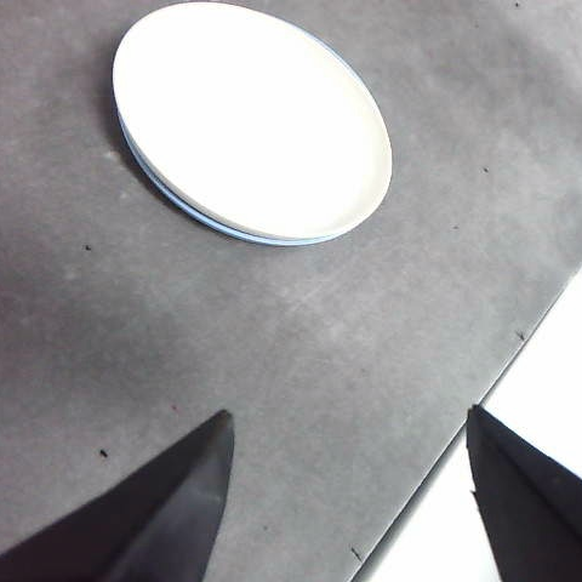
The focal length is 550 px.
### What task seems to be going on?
The gripper seems to be approaching a plate on a grey surface, perhaps to pick it up.

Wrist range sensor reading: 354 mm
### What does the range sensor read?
It reads 354 mm.

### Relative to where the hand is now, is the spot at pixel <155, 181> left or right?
left

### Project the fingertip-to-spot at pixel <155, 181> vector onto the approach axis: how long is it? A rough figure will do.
25cm

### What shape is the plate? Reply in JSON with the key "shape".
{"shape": "round"}

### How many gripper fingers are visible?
Two gripper fingers are visible.

